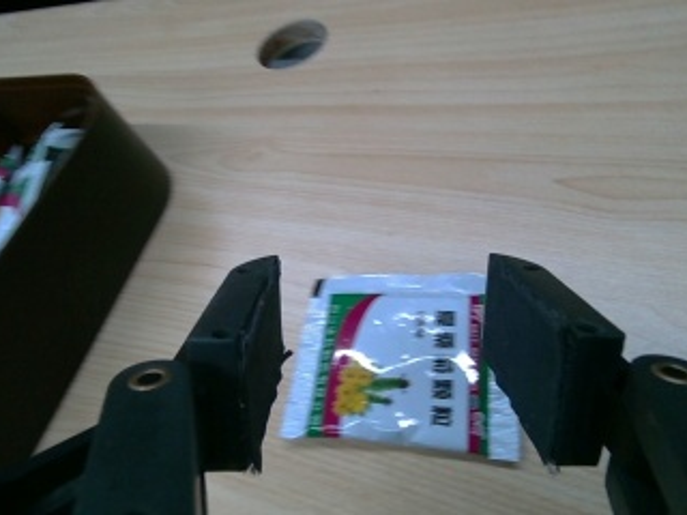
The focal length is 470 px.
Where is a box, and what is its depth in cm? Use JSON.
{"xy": [9, 312], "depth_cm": 18.7}
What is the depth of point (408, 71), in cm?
26.2
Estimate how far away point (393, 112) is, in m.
0.249
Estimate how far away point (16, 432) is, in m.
0.197
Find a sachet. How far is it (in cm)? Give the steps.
Location: (396, 363)
Edge pixels: (400, 444), (418, 276)
Size in the image = √((418 − 400)² + (444 − 276)²) = 169 px
True size ≈ 6.6 cm
Depth = focal length × true size ÷ size in the image = 470 × 6.6 ÷ 169 = 18.4 cm
